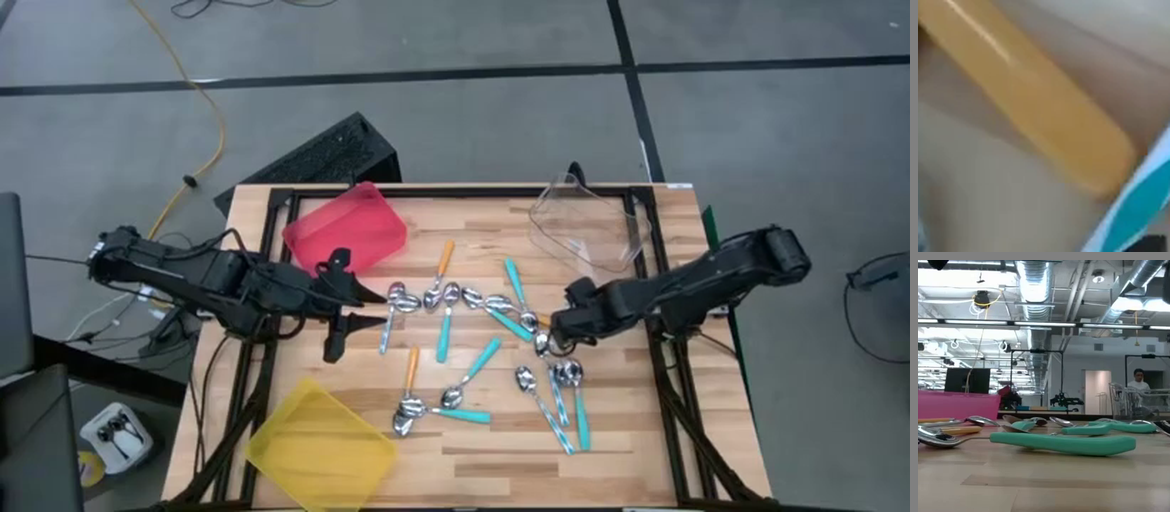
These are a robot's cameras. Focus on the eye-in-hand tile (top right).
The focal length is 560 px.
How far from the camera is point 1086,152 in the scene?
0.467 feet

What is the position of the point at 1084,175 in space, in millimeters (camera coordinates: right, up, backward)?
(10, -12, -143)

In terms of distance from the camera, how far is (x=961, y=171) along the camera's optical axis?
153mm

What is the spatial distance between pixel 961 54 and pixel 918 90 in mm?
17

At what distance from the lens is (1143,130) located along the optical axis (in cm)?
14.3

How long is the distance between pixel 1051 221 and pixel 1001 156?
21 mm

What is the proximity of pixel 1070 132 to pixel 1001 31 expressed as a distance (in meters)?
0.029

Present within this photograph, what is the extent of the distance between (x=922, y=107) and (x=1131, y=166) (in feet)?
0.177

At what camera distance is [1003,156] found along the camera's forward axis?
0.151 meters

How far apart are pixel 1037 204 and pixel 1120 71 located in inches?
1.58

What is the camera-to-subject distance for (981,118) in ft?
0.496

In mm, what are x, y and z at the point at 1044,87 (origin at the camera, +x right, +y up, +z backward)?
(1, 9, -143)

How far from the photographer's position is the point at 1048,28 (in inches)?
5.77

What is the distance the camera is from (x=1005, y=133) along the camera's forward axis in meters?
0.150

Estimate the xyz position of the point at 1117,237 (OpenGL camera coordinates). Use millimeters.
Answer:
(17, -26, -133)

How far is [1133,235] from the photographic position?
0.133 m

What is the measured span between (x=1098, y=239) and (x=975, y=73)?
1.94 inches

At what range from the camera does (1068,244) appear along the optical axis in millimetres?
148
